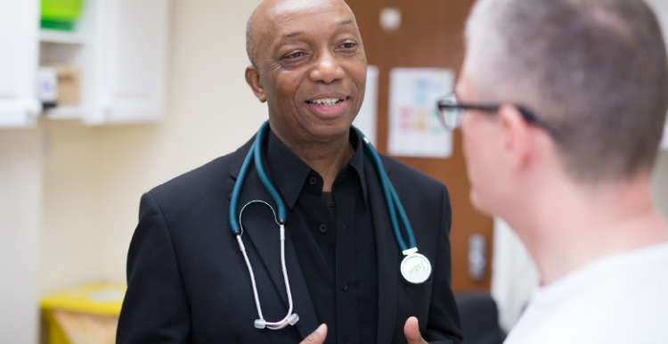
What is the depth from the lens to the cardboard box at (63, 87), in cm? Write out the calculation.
Edges: (65, 64), (65, 105)
Real span across the line of sight ≈ 17.5 cm
Span in pixels = 105 − 64 = 41 px
Focal length ≈ 600 px
Depth = focal length × real span / span in pixels = 600 × 17.5 / 41 = 256.1 cm
